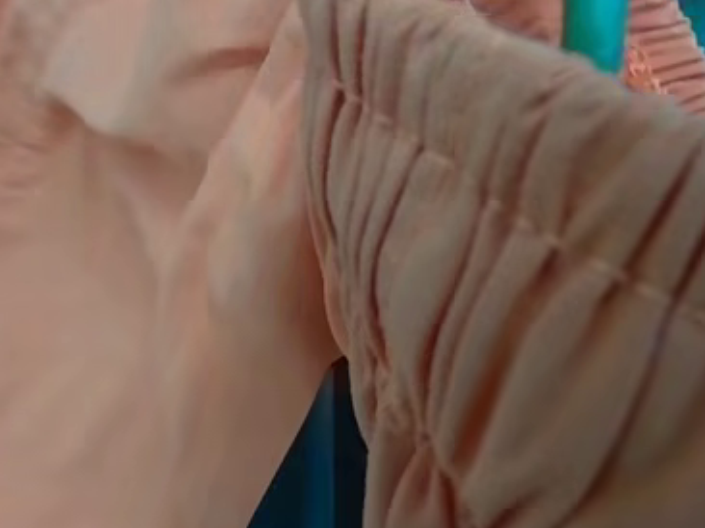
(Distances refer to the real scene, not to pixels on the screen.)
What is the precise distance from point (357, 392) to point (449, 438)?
11 millimetres

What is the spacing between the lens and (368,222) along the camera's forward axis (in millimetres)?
70

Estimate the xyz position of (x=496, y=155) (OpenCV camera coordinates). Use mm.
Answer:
(12, -9, 63)

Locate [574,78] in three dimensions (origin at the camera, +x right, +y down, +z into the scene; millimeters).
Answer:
(18, -15, 62)

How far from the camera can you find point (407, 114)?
6.4 centimetres

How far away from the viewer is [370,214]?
0.070m

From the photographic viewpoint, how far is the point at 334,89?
6.8 centimetres

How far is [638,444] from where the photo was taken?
0.064 meters

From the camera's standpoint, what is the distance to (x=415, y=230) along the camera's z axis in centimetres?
6.6

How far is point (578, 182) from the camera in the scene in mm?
62

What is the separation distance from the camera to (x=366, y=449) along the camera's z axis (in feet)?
0.226

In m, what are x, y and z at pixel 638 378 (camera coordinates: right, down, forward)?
(0.024, 0.010, 0.064)

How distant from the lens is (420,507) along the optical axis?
6.6cm
